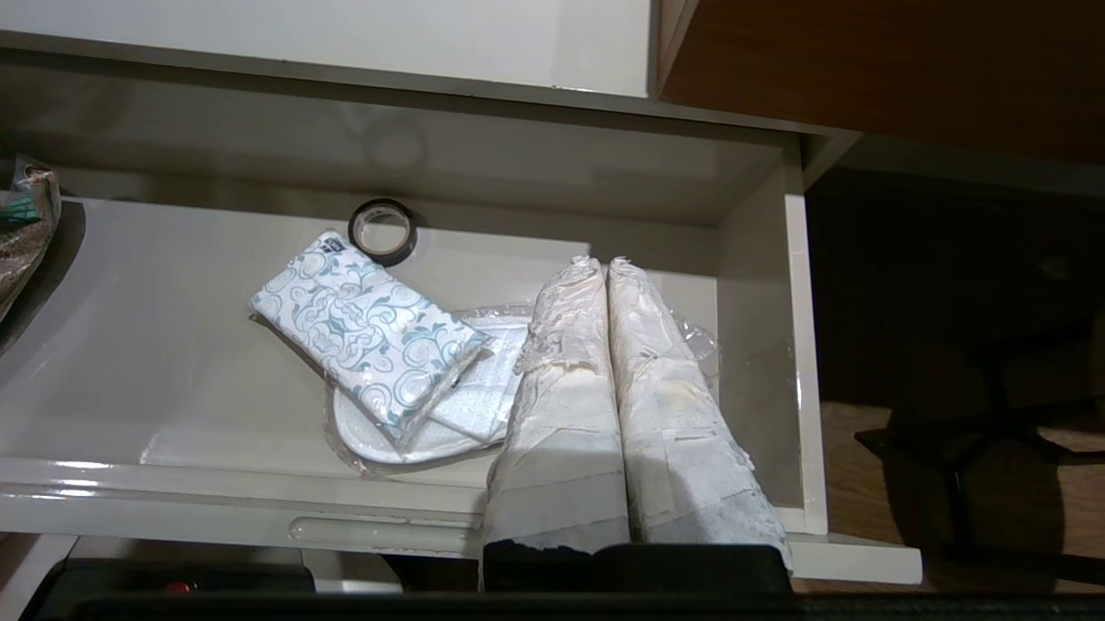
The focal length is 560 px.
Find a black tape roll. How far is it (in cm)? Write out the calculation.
Location: (382, 208)
Opposite edges: (358, 208), (411, 251)
Span in pixels = √((411 − 358)² + (251 − 208)²) = 68 px
Physical span ≈ 7.0 cm
Depth = focal length × physical span / span in pixels = 560 × 7.0 / 68 = 57.6 cm
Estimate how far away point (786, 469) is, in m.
0.400
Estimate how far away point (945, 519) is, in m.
0.949
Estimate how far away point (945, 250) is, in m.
1.081
